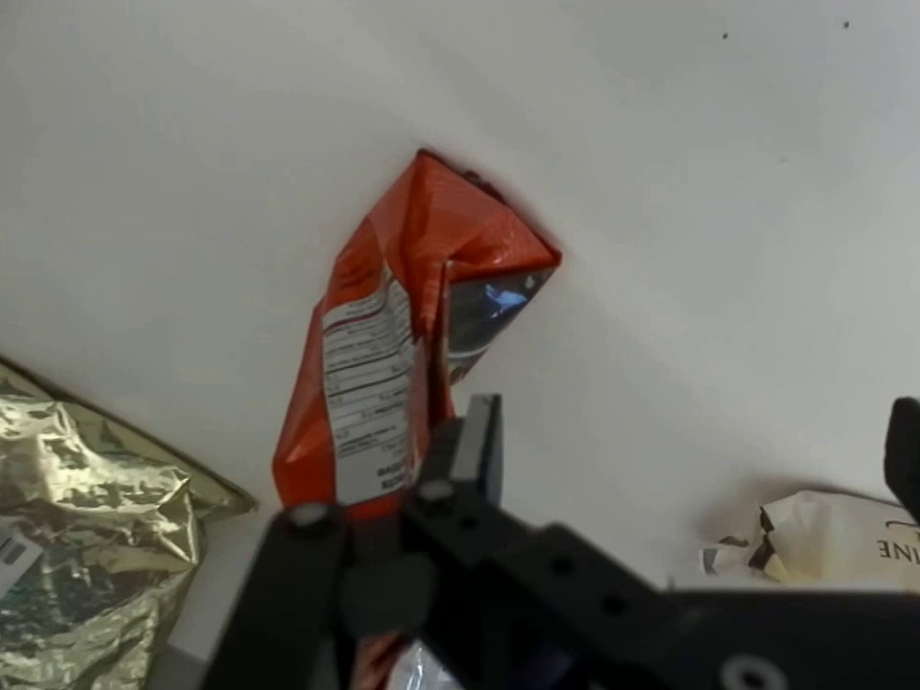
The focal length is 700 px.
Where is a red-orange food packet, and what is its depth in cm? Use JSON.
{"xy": [445, 264], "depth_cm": 22.7}
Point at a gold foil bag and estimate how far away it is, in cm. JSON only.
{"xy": [79, 485], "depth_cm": 45.0}
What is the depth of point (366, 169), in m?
0.275
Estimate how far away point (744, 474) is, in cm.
37.1
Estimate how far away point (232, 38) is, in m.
0.247
